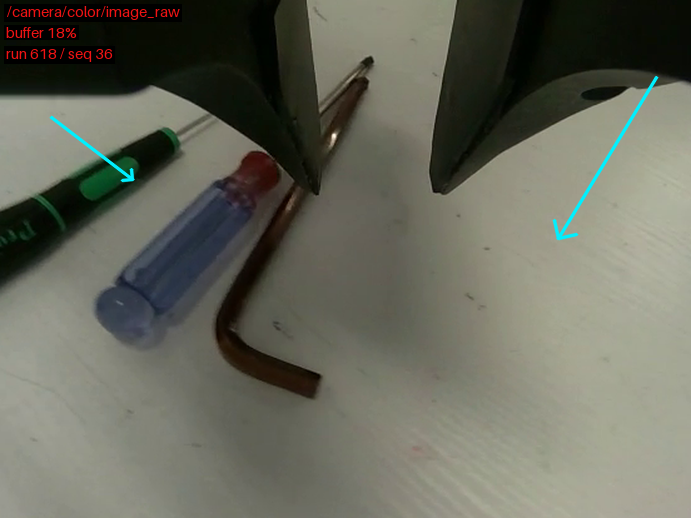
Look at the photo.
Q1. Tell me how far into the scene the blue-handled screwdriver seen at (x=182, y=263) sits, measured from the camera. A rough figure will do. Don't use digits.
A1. One hundred forty-two millimetres

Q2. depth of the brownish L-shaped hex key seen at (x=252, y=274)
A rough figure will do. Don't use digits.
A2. One hundred forty-nine millimetres

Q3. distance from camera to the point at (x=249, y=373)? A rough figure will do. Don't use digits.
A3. One hundred thirty-one millimetres

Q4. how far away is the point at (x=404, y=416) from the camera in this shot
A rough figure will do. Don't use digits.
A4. One hundred thirty millimetres

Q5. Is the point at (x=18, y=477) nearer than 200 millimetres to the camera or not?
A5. Yes

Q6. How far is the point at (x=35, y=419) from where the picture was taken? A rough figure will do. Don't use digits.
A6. One hundred eighteen millimetres

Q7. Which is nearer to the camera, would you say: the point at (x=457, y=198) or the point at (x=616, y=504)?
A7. The point at (x=616, y=504)

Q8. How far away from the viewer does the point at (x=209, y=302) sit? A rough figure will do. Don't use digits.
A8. One hundred forty-three millimetres

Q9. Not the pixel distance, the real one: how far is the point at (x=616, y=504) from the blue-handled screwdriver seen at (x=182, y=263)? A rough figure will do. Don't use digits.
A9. One hundred thirty-one millimetres

